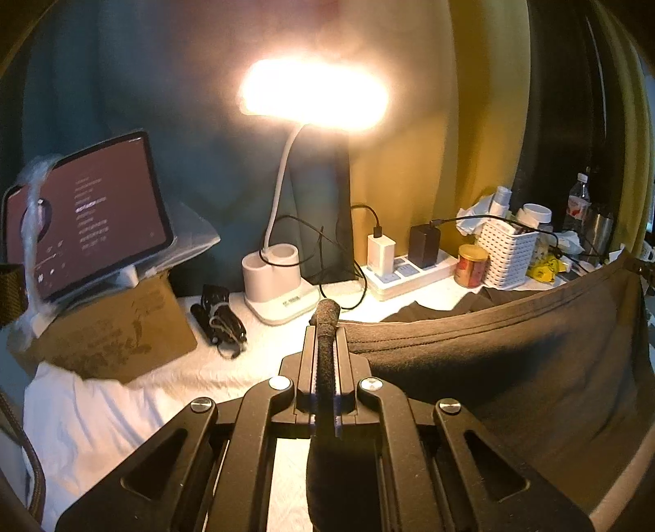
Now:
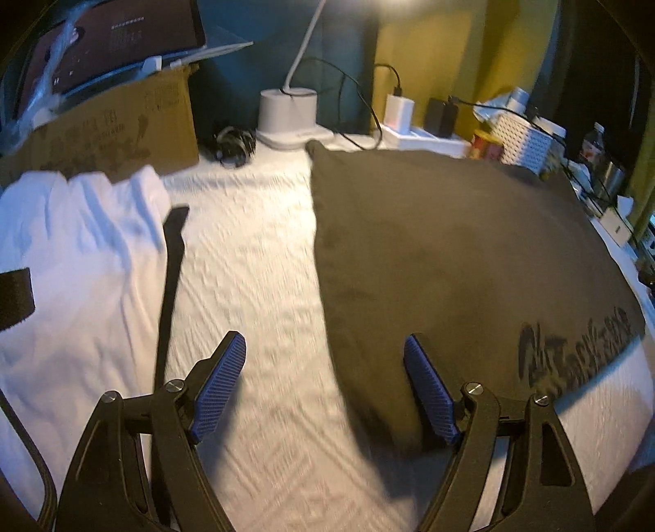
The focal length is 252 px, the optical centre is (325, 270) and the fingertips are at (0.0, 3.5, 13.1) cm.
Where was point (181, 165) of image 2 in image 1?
[182, 351]
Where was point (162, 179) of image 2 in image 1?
[170, 375]
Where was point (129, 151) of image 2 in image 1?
[131, 347]
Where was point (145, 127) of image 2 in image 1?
[140, 328]
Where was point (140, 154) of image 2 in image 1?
[142, 349]
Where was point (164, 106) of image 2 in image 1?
[152, 310]
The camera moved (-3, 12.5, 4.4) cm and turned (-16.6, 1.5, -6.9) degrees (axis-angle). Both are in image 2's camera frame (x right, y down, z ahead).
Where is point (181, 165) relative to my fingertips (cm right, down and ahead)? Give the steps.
In image 1: (182, 351)
Lens distortion: too large to triangulate
Depth ≈ 24.7 cm
Right of the camera ≈ -17.3 cm
Down from the camera ≈ -12.7 cm
Offset = (right, down, depth) - fingertips = (-17.3, -12.7, 24.7) - (0.0, 3.5, 13.1) = (-17.3, -16.2, 11.6) cm
Between the fingers? no
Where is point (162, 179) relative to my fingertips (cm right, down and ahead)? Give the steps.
In image 1: (170, 375)
Lens distortion: too large to triangulate
Depth ≈ 22.2 cm
Right of the camera ≈ -18.0 cm
Down from the camera ≈ -10.0 cm
Offset = (right, down, depth) - fingertips = (-18.0, -10.0, 22.2) - (0.0, 3.5, 13.1) = (-18.0, -13.5, 9.1) cm
Between the fingers? no
